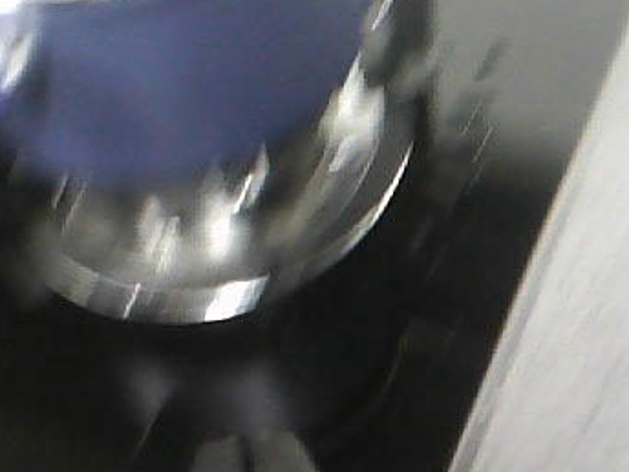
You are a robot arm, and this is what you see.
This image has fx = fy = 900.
For point (x=39, y=68) versus point (x=501, y=165), closer to the camera is point (x=39, y=68).
In the depth comparison of point (x=101, y=39) and point (x=172, y=407), the closer one is point (x=101, y=39).
Point (x=501, y=165) lies at a distance from point (x=101, y=39) of about 203 mm.
